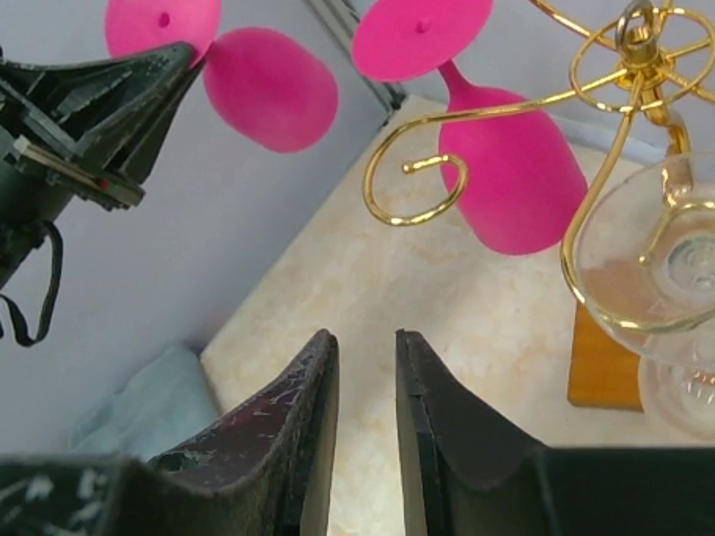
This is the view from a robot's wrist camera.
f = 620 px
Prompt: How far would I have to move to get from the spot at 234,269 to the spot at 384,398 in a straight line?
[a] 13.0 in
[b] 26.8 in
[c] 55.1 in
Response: [a]

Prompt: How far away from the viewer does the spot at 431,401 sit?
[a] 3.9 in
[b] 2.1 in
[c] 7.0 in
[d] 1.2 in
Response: [a]

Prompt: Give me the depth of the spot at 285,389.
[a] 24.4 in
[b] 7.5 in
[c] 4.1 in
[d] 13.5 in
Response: [c]

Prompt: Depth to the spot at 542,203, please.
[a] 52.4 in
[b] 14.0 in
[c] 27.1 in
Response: [b]

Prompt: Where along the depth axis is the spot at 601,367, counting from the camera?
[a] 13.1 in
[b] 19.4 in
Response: [b]

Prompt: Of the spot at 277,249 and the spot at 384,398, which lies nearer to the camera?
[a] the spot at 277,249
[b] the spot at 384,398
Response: [b]

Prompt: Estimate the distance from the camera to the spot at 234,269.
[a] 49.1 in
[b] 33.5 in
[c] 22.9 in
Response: [b]

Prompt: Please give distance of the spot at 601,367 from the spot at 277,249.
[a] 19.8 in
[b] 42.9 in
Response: [a]

